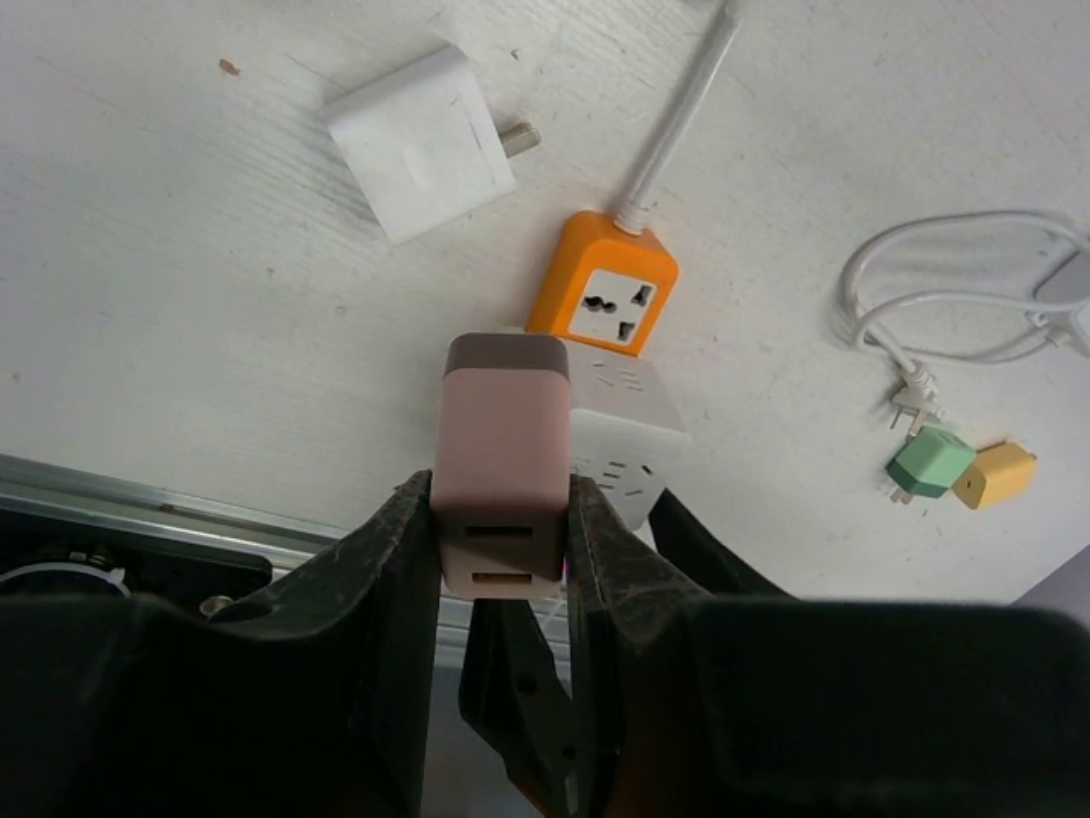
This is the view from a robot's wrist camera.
Do you know how wide the orange socket block at column 610, row 280 is in cm?
5.6 centimeters

Does the plug at column 418, row 140 measure wider than 2 centimeters across? Return a boolean.
true

Could you estimate how far the orange socket block at column 610, row 280 is from the camera in cm?
30.0 centimeters

Estimate the distance from the camera to the plug at column 418, row 140. I need it in cm.
24.2 centimeters

